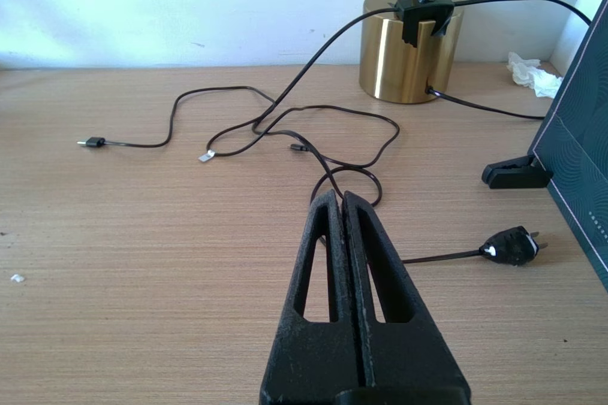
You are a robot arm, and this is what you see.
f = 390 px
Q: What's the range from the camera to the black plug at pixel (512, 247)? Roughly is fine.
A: 33 centimetres.
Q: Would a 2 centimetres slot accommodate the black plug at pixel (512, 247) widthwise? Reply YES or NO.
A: NO.
